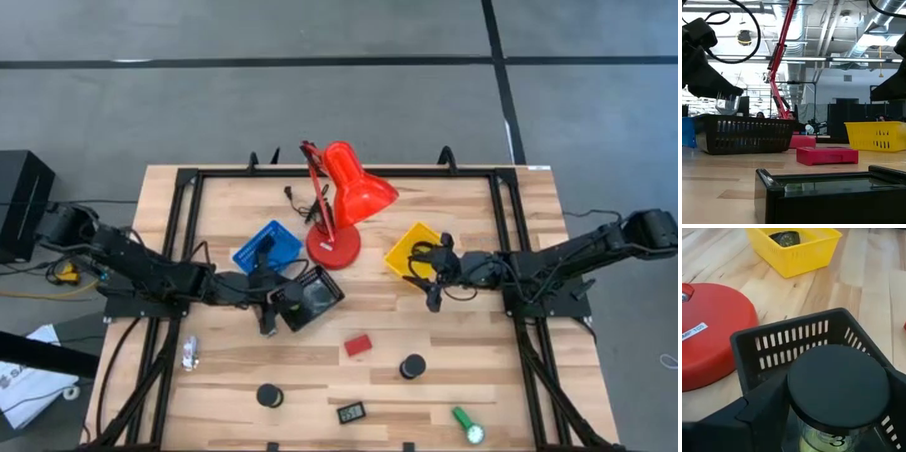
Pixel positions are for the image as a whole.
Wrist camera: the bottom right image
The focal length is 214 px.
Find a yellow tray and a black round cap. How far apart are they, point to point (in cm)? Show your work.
Yellow tray: pixel (799, 260), depth ≈ 32.4 cm
Black round cap: pixel (837, 383), depth ≈ 9.0 cm
Difference in the image plane ≈ 14.4 cm
Depth difference = 32.4 - 9.0 = 23.4 cm
Distance = sqrt(difference in the image plane^2 + depth difference^2) = sqrt(14.4^2 + 23.4^2) = 27.5 cm
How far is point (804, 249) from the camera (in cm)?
31.0
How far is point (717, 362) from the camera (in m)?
0.199
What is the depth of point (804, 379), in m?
0.091
